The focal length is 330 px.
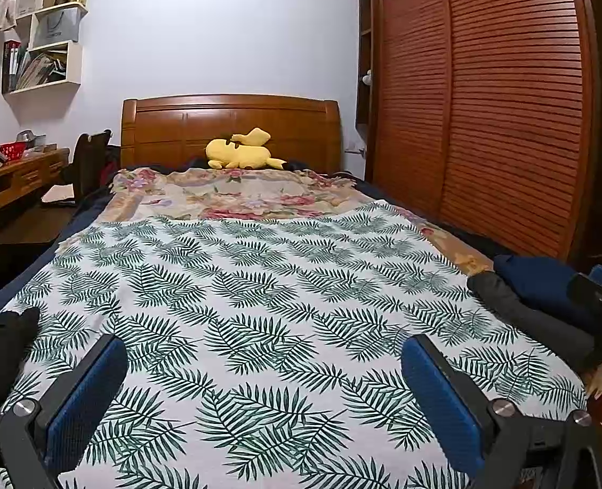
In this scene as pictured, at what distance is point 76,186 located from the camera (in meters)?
1.176

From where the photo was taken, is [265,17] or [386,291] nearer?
[386,291]

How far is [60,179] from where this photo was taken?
1583mm

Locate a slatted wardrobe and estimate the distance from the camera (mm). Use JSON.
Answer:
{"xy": [484, 102], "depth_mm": 977}

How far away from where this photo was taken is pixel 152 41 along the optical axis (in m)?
1.598

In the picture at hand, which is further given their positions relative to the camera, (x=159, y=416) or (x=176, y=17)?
(x=176, y=17)

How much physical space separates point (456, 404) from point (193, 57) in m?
2.139

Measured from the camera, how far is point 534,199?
0.828 m

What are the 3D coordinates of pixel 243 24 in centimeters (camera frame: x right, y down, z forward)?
(-32.0, -138.2, 170.5)

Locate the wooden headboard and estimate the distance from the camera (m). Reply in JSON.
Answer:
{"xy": [227, 123], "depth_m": 1.877}

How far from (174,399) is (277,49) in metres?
2.034

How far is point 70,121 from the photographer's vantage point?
1613mm

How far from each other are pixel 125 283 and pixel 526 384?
837mm

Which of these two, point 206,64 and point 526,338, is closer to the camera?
point 526,338

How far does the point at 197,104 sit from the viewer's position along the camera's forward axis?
5.933 ft

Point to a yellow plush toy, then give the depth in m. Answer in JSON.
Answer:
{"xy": [241, 153], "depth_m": 1.792}

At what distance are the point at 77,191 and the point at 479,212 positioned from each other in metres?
1.627

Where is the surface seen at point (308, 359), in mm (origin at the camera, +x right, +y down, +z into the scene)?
(15, 186, 511)

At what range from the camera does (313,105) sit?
198.4 cm

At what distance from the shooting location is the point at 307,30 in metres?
1.810

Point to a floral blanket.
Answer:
(233, 194)
